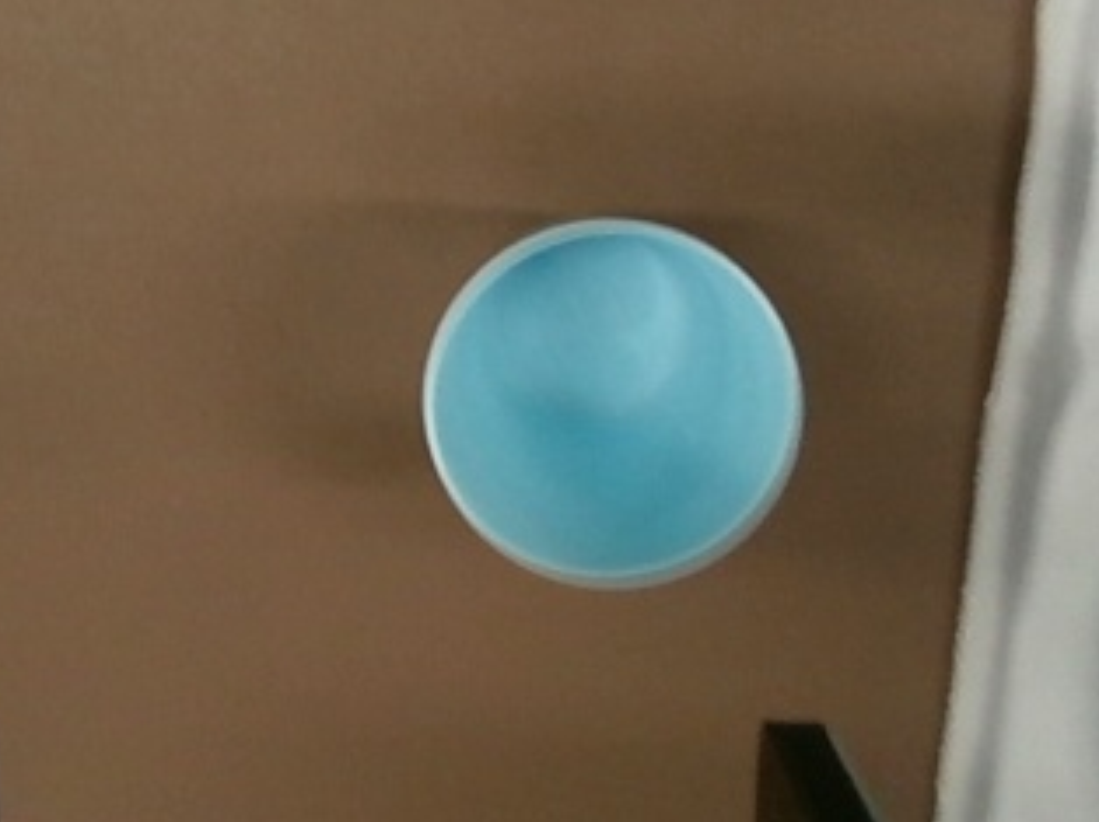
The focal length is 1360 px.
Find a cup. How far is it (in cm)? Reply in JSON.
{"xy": [610, 404], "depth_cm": 36.0}
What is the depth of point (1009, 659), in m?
0.370
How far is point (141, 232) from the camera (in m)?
0.358
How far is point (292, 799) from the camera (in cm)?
38.6
